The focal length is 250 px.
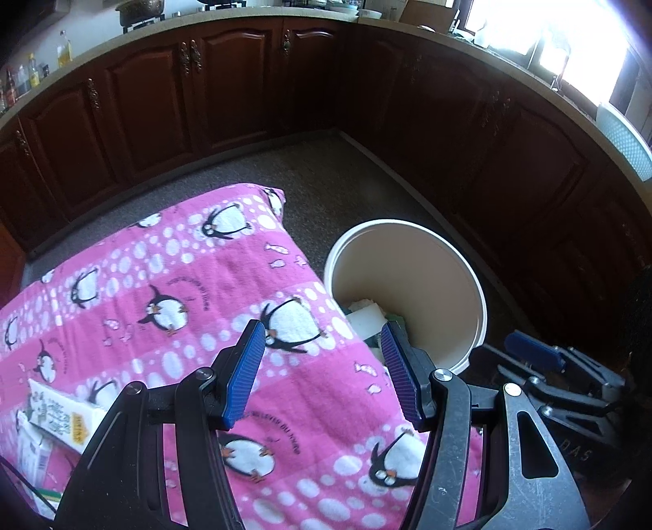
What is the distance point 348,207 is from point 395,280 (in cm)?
64.9

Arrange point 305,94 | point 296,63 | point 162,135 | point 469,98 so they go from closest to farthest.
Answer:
point 469,98, point 162,135, point 296,63, point 305,94

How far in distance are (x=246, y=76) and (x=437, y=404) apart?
1240 mm

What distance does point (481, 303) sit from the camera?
1.150 ft

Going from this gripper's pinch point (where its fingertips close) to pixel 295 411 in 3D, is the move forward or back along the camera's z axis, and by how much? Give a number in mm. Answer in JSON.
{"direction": "forward", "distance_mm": 35}

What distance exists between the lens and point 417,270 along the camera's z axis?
18.52 inches

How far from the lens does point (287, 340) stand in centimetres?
19.6

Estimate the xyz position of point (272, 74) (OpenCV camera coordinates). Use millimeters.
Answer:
(-236, -892, 898)

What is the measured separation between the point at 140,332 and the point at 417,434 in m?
0.25

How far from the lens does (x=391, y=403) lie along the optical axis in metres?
0.17

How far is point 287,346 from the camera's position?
193mm

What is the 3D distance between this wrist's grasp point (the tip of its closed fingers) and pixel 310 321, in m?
0.08

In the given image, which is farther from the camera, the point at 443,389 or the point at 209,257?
the point at 209,257

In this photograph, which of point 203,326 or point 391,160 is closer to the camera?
point 203,326

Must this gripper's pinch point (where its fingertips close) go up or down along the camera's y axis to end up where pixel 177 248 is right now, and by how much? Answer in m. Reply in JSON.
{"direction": "up", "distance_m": 0.054}

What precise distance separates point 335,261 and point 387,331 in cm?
23.4

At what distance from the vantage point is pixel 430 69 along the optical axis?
70.1 centimetres

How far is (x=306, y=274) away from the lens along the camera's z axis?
0.24 metres

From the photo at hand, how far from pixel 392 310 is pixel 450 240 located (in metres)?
0.67

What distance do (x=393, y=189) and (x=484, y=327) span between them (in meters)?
1.00

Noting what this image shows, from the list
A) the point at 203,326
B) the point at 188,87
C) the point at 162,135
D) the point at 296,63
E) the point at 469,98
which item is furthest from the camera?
the point at 296,63

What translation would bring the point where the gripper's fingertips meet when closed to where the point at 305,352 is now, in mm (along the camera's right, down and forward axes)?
(-14, 33, 60)

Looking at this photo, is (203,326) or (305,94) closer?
(203,326)

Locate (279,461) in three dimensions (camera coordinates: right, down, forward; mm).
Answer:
(-32, 143, 142)

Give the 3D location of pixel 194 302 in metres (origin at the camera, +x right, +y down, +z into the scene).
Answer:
(-0.117, 0.032, 0.206)

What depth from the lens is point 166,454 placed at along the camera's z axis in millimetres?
128

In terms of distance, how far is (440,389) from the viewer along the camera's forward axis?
69 mm
